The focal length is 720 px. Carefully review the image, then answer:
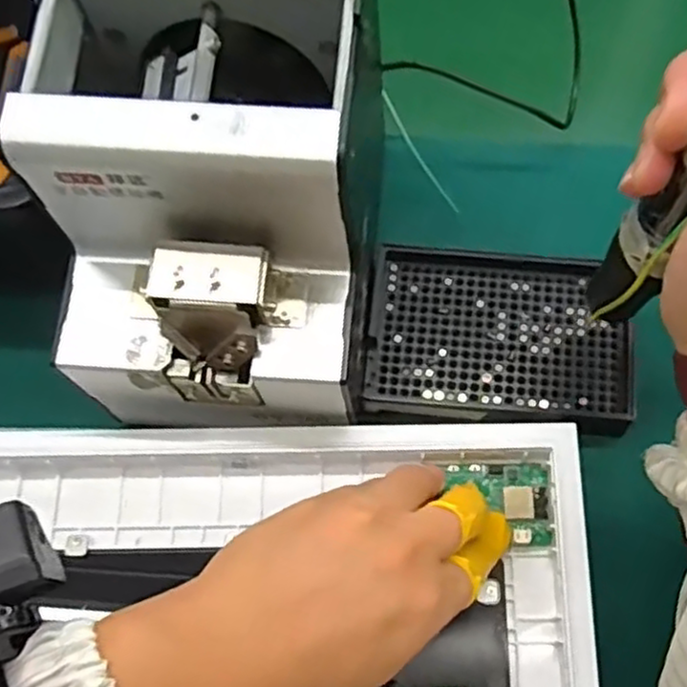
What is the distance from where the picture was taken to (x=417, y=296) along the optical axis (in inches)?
15.57

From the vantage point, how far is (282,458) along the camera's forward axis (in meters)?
0.34

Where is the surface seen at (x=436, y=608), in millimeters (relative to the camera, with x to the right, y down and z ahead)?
(34, 98, 252)

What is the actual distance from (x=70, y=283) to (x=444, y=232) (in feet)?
0.68

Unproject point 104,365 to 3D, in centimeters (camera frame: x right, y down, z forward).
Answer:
(-9.9, 1.2, 31.8)

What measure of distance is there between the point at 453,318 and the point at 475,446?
0.08 m

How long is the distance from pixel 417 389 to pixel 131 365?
0.455ft

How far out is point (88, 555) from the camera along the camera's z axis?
0.34 m

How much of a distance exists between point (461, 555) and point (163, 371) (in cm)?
14.8

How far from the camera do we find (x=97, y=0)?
336mm

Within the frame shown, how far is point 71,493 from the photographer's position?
1.170 ft

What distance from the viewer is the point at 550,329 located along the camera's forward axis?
0.38m

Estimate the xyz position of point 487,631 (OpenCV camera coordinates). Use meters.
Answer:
(0.065, 0.131, 0.306)

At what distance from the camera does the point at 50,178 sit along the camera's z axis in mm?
298

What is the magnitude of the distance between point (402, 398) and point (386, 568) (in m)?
0.14

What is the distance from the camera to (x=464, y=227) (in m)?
0.44

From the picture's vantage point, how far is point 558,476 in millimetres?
321
